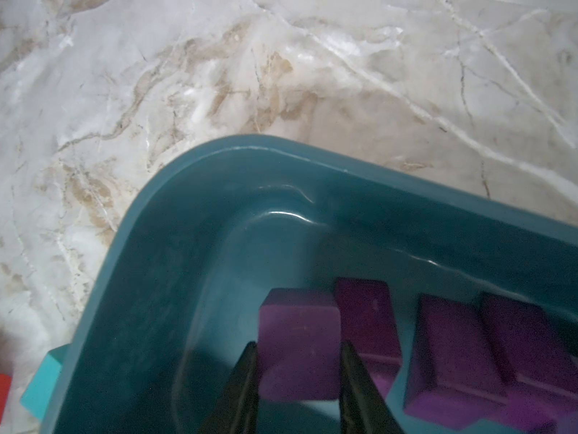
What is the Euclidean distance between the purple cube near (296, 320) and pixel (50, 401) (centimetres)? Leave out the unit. 8.7
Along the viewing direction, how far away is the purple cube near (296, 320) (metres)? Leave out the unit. 0.087
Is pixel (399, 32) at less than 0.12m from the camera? no
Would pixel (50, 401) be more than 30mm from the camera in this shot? yes
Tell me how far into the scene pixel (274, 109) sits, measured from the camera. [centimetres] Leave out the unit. 16.2
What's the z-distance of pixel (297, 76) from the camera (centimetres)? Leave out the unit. 16.2
